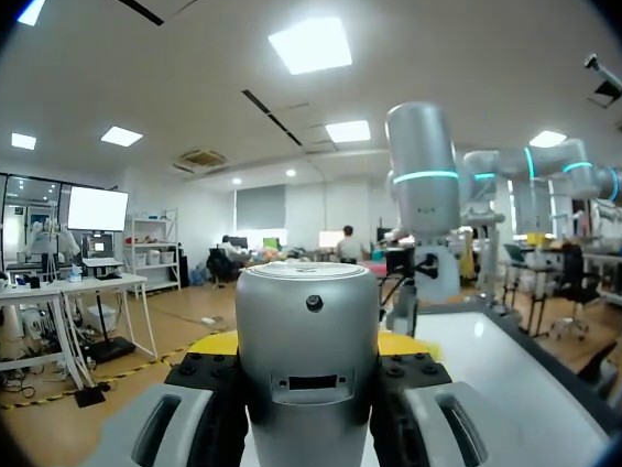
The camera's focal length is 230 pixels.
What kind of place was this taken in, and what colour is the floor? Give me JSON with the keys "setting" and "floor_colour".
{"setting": "indoor lab or workshop", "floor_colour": "light brown"}
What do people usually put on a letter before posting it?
A postage stamp
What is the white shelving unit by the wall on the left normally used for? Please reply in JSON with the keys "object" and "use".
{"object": "shelving unit", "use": "storing and organizing items"}
How far apart, point to point, are the point at [309, 369] and point [261, 257]? Measure in m.
Approx. 2.39 m.
Estimate the true distance between point [134, 112] and point [253, 186]. Measure in m.
Approx. 3.79 m.
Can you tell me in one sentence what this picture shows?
A wide-angle view from a robot's wrist shows a silver cylindrical device held between gripper jaws, with robot arms, work tables and a few people in a bright room behind it.
